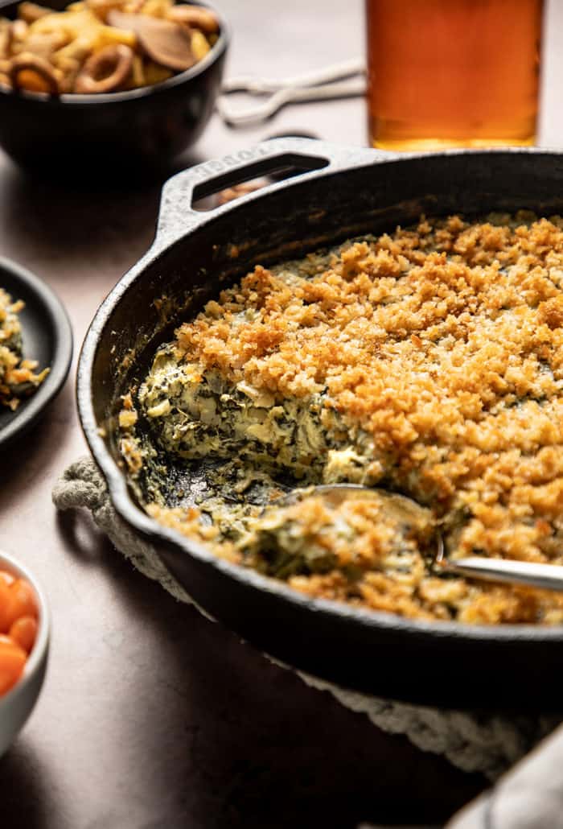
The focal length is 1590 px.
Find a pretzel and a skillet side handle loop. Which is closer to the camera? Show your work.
Pretzel: pixel (105, 71), depth ≈ 83.8 cm
Skillet side handle loop: pixel (247, 171), depth ≈ 71.8 cm
Compare the depths: 71.8 < 83.8
Closer: skillet side handle loop
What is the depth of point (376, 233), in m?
0.741
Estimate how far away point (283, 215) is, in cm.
72.3
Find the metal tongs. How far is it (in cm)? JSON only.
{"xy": [291, 91], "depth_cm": 94.4}
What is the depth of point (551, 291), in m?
0.697
